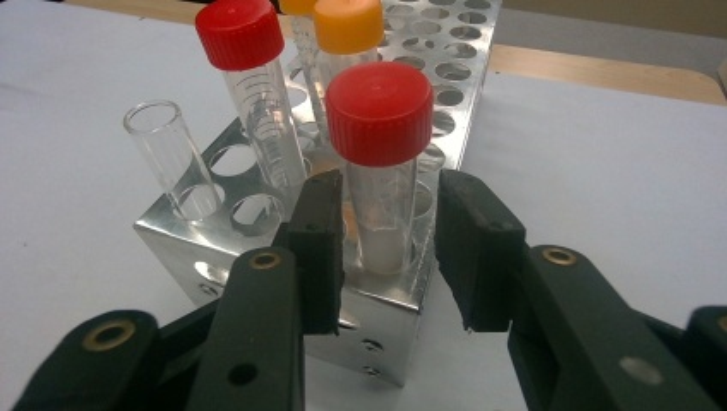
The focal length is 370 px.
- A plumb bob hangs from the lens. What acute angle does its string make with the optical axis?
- 42 deg
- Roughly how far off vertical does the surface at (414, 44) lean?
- 88 deg
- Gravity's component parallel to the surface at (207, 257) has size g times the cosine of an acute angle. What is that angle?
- 1 deg
